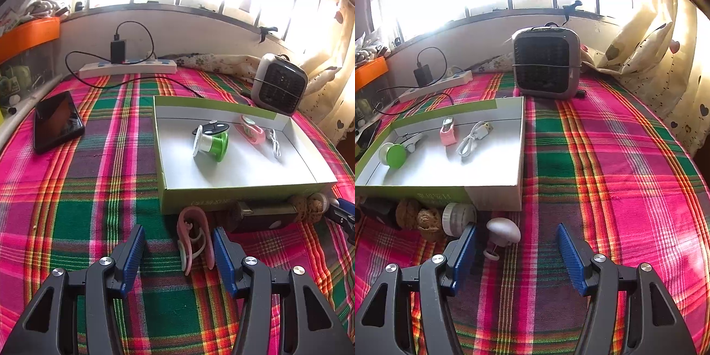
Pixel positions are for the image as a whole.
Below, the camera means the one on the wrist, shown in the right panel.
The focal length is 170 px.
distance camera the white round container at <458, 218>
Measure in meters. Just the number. 0.108
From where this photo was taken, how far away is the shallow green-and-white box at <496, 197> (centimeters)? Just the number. 12.0
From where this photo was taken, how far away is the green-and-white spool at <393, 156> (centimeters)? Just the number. 16.5
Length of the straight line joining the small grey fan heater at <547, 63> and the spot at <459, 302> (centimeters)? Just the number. 31.8
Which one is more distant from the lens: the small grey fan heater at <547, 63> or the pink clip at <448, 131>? small grey fan heater
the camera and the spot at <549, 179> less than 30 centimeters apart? yes
